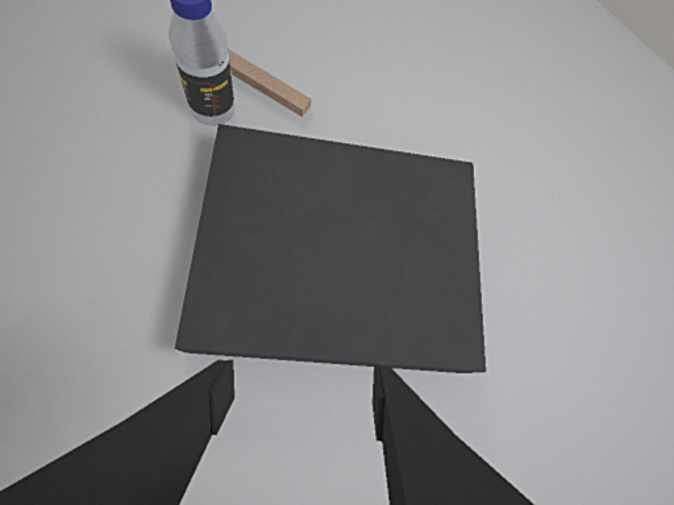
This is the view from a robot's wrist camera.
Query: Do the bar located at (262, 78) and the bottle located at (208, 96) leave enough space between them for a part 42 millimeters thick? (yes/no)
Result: no
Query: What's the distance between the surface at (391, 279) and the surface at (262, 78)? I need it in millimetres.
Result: 258
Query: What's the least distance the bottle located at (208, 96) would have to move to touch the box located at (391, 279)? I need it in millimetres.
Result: 29
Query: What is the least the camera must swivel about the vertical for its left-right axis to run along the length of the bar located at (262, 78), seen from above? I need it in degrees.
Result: 30
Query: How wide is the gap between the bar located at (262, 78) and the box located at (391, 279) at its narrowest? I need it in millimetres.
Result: 55
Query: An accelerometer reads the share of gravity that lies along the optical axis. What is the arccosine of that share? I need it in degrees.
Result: 21
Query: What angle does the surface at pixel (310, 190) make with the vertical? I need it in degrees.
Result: 90
